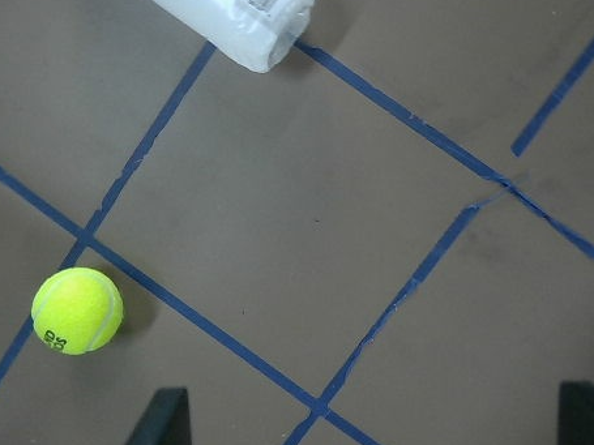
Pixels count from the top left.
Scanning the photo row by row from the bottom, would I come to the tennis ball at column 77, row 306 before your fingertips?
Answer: No.
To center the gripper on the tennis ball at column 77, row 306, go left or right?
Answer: Left.
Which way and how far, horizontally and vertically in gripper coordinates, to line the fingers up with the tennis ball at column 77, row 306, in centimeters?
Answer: 20.3 centimeters to the left, then 6.9 centimeters down.
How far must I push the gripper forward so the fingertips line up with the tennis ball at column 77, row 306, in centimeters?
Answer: 29.4 centimeters.
